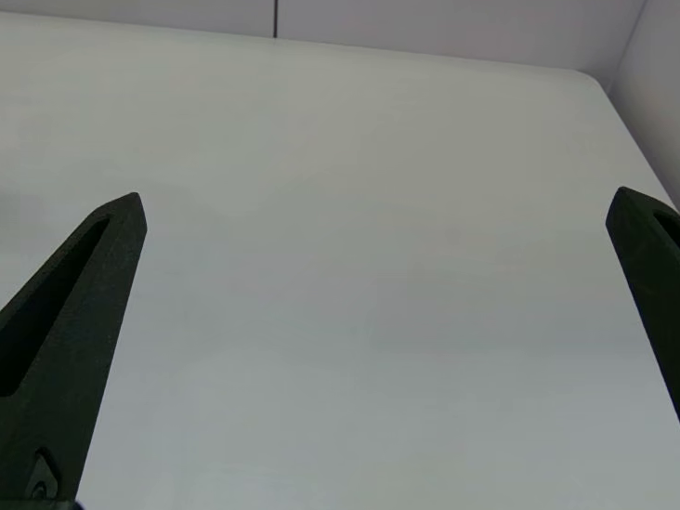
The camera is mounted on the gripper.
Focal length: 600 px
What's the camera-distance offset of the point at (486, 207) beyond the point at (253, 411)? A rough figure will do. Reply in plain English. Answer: Measured from the camera, the point at (486, 207) sits behind the point at (253, 411) by 156 mm.
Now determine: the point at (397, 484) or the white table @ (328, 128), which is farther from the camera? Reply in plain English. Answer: Of the point at (397, 484) and the white table @ (328, 128), the more distant from the viewpoint is the white table @ (328, 128).
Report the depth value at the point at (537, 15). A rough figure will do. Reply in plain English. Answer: The point at (537, 15) has a depth from the camera of 619 mm.
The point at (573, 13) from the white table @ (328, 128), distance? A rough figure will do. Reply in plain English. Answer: In the real scene, the point at (573, 13) and the white table @ (328, 128) are separated by 300 mm, point to point.
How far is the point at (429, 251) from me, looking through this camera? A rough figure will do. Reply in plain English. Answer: The distance from the camera to the point at (429, 251) is 409 mm.
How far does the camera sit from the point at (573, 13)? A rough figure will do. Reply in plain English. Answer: The point at (573, 13) lies at roughly 616 mm from the camera.
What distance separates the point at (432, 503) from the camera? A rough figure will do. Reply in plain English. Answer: The distance from the camera to the point at (432, 503) comes out to 274 mm.
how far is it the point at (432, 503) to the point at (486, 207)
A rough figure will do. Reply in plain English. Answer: The Euclidean distance from the point at (432, 503) to the point at (486, 207) measures 245 mm.
